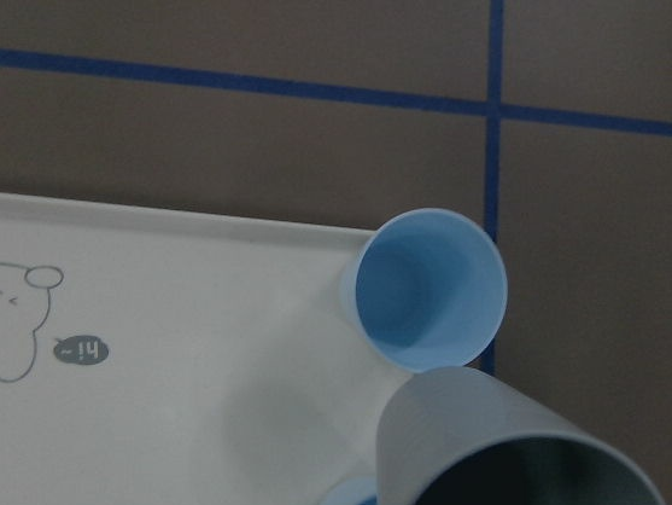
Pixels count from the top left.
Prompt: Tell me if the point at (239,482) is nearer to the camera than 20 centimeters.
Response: No

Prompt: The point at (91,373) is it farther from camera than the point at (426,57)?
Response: No

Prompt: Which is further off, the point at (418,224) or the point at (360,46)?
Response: The point at (360,46)

